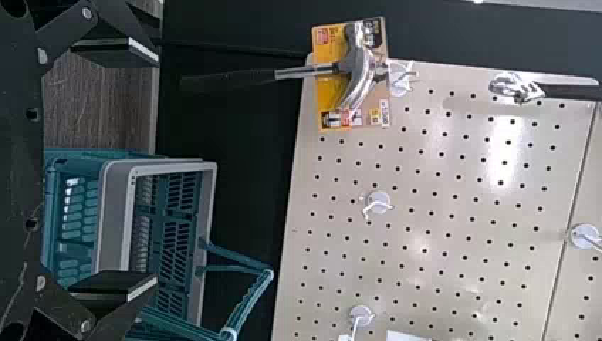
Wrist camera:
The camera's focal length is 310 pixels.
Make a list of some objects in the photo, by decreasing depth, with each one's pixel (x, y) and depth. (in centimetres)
teal plastic basket: [165, 209], 48.2 cm
white pegboard hook: [362, 316], 47.4 cm
white pegboard hook: [378, 202], 45.6 cm
beige pegboard: [450, 220], 44.7 cm
white pegboard hook: [402, 77], 38.1 cm
hammer with black handle: [359, 63], 35.3 cm

